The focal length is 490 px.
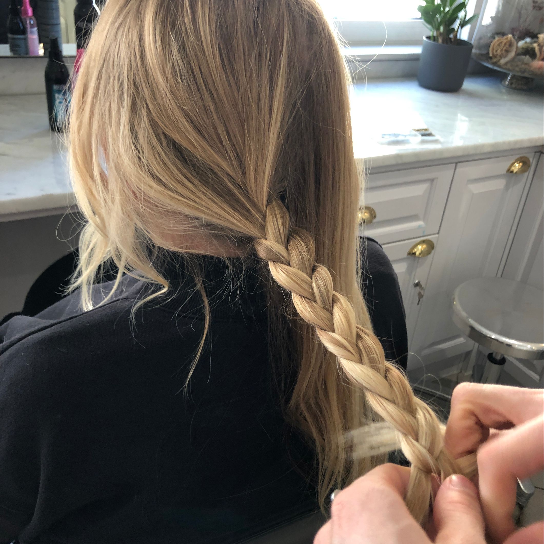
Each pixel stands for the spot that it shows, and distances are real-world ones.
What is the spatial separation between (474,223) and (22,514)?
1.38m

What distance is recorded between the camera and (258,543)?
1.78ft

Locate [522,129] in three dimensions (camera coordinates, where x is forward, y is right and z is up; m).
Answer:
(1.45, 0.74, 0.42)

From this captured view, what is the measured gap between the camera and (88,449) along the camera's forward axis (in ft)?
1.80

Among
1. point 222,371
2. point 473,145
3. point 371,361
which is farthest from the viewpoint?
point 473,145

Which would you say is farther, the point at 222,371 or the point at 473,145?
the point at 473,145

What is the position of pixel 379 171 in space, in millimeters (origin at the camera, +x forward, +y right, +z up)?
(1210, 264, 248)

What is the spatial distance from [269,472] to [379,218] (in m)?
0.81

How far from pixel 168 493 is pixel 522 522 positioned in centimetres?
42

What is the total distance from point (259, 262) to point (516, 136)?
3.68 ft

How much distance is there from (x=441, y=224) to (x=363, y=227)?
302 millimetres

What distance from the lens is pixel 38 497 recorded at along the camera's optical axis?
1.86 feet

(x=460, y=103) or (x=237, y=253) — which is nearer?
(x=237, y=253)

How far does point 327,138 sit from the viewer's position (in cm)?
60

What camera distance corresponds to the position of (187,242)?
0.60 m

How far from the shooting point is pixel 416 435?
371mm

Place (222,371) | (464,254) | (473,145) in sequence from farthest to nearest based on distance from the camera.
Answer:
1. (464,254)
2. (473,145)
3. (222,371)

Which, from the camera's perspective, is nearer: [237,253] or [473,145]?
[237,253]

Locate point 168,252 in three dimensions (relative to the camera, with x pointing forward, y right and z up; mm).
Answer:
(604, -127, 24)

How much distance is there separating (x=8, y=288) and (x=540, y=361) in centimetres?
175

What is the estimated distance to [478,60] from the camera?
1814 mm

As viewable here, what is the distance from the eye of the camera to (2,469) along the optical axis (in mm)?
554

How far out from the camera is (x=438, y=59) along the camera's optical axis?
1.69 m
